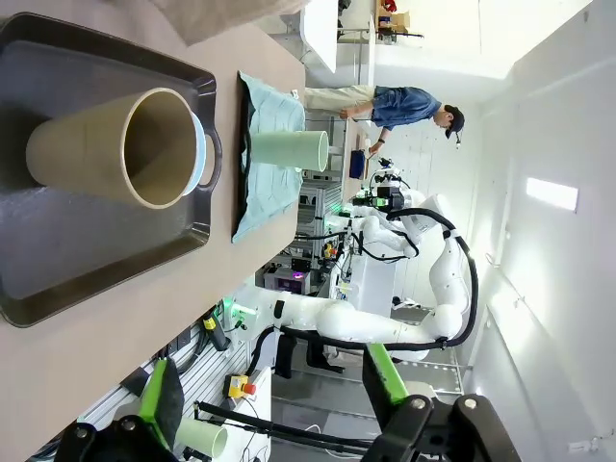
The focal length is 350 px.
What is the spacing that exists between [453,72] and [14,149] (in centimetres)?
398.5

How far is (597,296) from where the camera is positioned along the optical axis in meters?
1.60

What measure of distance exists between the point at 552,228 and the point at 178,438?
2931mm

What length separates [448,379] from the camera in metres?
4.08

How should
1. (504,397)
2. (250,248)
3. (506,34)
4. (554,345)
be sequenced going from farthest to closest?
(506,34) → (504,397) → (554,345) → (250,248)

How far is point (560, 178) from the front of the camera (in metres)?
2.22

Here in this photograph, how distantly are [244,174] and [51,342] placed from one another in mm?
506

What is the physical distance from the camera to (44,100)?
0.26 m

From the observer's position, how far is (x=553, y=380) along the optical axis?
194.1cm

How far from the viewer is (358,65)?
3.47 meters

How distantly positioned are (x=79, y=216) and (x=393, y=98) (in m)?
2.60

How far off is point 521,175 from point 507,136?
656 mm

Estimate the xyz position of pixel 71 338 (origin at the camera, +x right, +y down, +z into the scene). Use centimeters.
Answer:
(-26.7, 11.7, 33.5)

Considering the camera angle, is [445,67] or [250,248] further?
[445,67]

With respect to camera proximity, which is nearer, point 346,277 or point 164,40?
point 164,40

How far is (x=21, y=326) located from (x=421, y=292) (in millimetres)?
4865

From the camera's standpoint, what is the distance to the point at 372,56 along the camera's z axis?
10.133 ft

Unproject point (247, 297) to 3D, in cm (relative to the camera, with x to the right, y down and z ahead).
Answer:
(-16.6, 19.0, 108.7)

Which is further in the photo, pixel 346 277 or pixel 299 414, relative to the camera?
pixel 299 414

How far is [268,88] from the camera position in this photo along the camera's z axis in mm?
744

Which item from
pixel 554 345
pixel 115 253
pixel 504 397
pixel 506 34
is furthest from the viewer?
pixel 506 34

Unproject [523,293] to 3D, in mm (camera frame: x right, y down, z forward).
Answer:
(2121, 523, 2825)

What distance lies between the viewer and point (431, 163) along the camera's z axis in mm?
4881
